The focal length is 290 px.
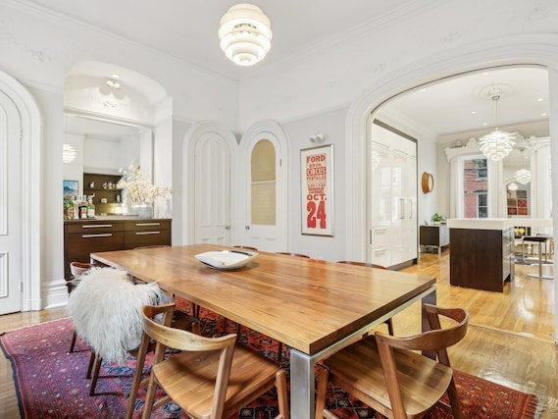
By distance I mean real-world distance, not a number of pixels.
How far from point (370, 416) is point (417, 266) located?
491 centimetres

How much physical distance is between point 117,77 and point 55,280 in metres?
2.78

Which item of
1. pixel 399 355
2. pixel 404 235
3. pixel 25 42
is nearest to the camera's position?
pixel 399 355

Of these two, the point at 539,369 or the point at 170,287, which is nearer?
the point at 170,287

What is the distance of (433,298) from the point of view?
5.28ft

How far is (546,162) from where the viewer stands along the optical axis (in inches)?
272

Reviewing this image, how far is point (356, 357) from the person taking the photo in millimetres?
1346

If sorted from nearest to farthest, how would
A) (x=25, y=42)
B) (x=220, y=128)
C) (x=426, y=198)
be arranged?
(x=25, y=42), (x=220, y=128), (x=426, y=198)

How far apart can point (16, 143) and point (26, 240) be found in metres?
1.04

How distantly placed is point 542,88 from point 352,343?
614 cm

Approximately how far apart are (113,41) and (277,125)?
7.84 feet

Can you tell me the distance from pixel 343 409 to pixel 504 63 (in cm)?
316

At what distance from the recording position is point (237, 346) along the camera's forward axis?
1.42 m

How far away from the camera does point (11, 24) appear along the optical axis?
2941 millimetres

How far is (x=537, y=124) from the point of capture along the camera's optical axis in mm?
6917

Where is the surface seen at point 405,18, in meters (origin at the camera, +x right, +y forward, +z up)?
(1.37, 3.24, 2.08)

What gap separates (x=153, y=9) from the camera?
3.17 m

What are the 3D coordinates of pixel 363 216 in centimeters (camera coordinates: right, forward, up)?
(103, 364, -8)

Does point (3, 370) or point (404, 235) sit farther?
point (404, 235)

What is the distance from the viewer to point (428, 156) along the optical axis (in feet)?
24.8

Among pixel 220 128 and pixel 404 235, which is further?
pixel 404 235

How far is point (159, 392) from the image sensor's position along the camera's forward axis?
1775 mm

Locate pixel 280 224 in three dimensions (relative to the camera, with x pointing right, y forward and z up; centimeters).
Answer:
(2, 443, -22)
